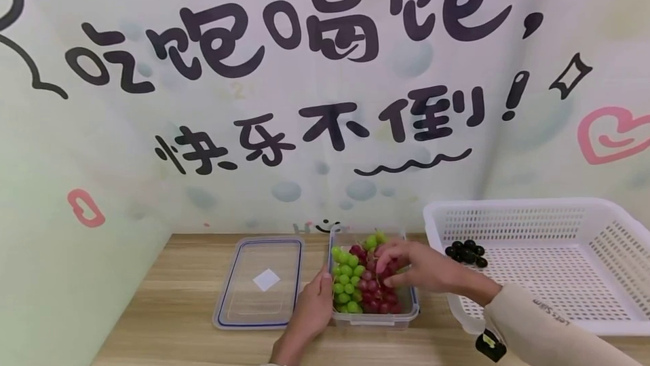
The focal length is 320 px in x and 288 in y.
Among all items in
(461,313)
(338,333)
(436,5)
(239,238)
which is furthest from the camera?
(239,238)

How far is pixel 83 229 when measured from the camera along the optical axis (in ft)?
2.000

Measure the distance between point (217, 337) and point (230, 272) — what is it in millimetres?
136

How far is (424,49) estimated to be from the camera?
1.406ft

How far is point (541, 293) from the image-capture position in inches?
22.52

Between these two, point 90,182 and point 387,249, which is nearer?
point 387,249

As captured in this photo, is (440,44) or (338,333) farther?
(338,333)

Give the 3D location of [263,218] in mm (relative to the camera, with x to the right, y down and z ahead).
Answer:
(-134, 85, 706)

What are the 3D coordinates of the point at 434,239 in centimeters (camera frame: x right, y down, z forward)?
(19.1, 10.9, 57.0)

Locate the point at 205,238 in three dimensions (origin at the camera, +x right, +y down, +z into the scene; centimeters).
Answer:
(-28.0, 14.2, 76.6)

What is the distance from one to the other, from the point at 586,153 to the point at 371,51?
43.1 centimetres

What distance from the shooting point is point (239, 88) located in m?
0.476

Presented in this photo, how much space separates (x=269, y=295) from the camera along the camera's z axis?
0.612 metres

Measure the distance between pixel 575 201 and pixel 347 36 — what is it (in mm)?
532

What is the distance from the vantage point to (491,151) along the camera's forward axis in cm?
54.8

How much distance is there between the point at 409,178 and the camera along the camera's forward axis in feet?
1.947

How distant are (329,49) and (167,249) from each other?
1.953 ft

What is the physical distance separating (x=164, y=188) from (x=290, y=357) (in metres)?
0.420

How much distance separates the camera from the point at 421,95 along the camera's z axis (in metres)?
0.475

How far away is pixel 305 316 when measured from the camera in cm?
47.2

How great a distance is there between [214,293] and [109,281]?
217mm

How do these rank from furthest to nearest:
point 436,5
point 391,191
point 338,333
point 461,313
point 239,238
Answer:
point 239,238 → point 391,191 → point 338,333 → point 461,313 → point 436,5

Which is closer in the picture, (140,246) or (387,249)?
(387,249)
